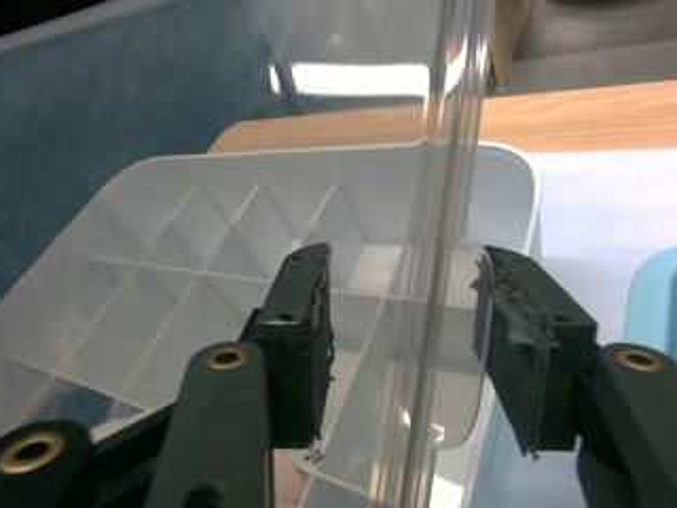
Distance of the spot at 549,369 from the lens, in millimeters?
72 mm or so.
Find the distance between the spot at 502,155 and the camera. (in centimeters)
Close to 20.8 cm.
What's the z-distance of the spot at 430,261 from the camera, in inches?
It's 4.2 in away.
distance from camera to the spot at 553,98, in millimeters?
The camera is 362 mm from the spot at 553,98.
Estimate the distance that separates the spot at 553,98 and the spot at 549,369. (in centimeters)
About 35.3 cm, straight-line.
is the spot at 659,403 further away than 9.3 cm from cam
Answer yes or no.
No.
